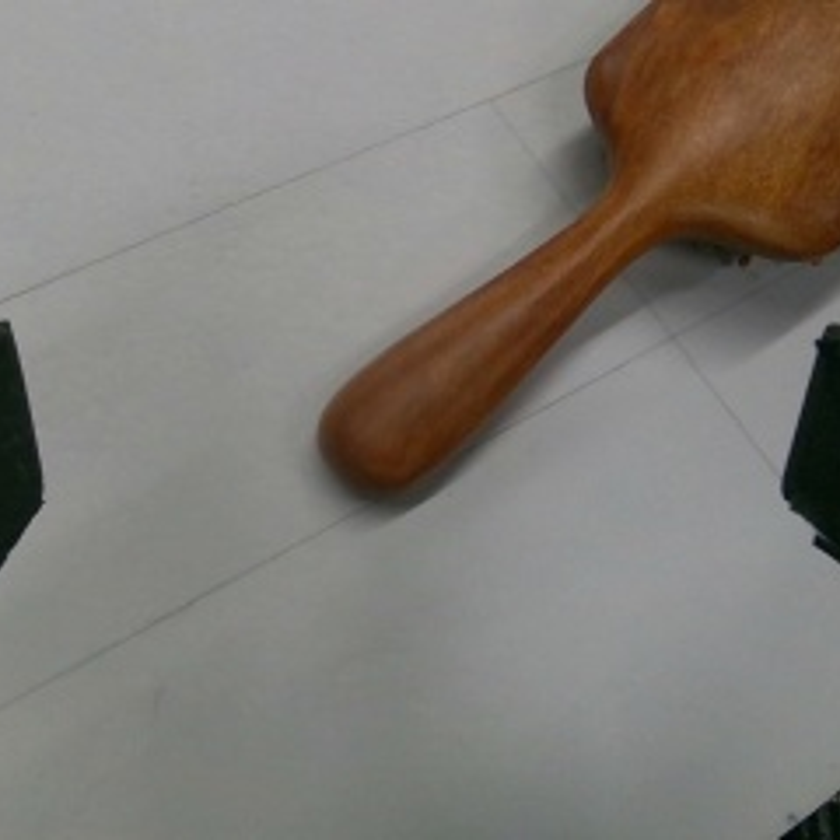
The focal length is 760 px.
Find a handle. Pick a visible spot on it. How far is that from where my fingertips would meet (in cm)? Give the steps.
Where the fingertips would meet: at (397, 387), depth ≈ 10.8 cm
Handle: at (428, 393), depth ≈ 17.6 cm
Forward = object depth − fingertip depth = 17.6 − 10.8 = 6.8 cm
Right of the fingertips ≈ 1.0 cm
Down from the fingertips ≈ -0.2 cm
Distance = √(forward² + right² + down²) = √(6.8² + 1.0² + (-0.2)²) = 6.9 cm
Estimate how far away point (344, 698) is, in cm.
16.9
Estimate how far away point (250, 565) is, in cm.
17.8
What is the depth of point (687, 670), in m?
0.176
